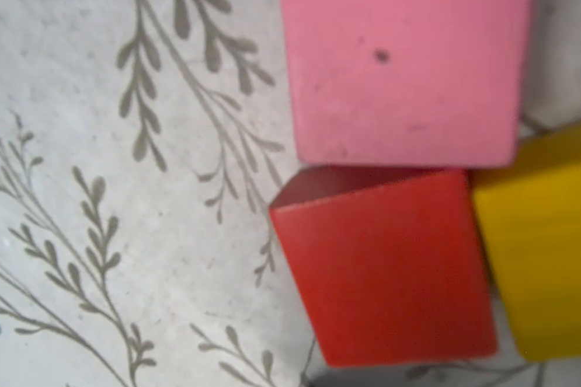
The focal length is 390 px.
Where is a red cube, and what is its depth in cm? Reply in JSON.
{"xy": [378, 229], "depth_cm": 5.7}
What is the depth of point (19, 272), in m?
0.106
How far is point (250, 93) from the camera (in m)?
0.069
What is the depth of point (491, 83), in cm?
4.6
